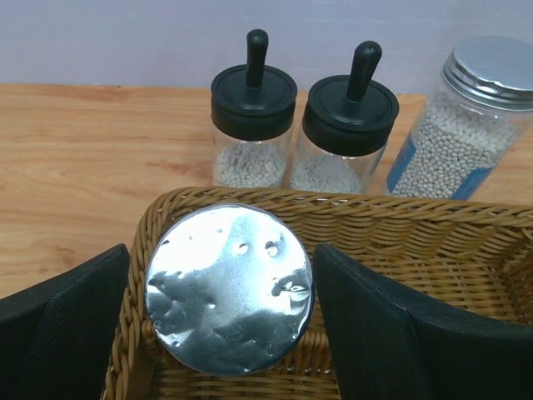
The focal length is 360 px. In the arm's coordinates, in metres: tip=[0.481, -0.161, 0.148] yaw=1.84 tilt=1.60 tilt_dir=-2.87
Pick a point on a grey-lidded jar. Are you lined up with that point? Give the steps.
Grey-lidded jar: pixel (230, 287)
Spot straight below the gripper: (221, 248)
Offset right in the image: about 0.004 m
Offset up in the image: about -0.028 m
Image right, in the arm's axes = (cos(yaw), sin(yaw)) = (cos(1.84), sin(1.84)) = (-0.266, 0.964)
Image up, in the arm's axes = (-sin(yaw), cos(yaw)) = (-0.964, -0.266)
Move = offset right * image right + offset up * image up = 0.004 * (-0.266, 0.964) + (-0.028) * (-0.964, -0.266) = (0.026, 0.011) m
Target = tip + move = (0.481, -0.161) + (0.026, 0.011) = (0.507, -0.150) m
Length of the move = sqrt(0.026^2 + 0.011^2) = 0.028 m
Lined up (within 0.02 m)? 0.028 >= 0.02, so no
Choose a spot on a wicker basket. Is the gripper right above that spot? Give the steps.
Wicker basket: pixel (477, 253)
Spot straight below the gripper: (221, 248)
Offset right in the image: about 0.191 m
Offset up in the image: about 0.069 m
Image right, in the arm's axes = (cos(yaw), sin(yaw)) = (cos(1.84), sin(1.84)) = (-0.266, 0.964)
Image up, in the arm's axes = (-sin(yaw), cos(yaw)) = (-0.964, -0.266)
Move = offset right * image right + offset up * image up = 0.191 * (-0.266, 0.964) + 0.069 * (-0.964, -0.266) = (-0.117, 0.166) m
Target = tip + move = (0.481, -0.161) + (-0.117, 0.166) = (0.364, 0.005) m
Length of the move = sqrt((-0.117)^2 + 0.166^2) = 0.203 m
Lined up (within 0.02 m)? 0.203 >= 0.02, so no
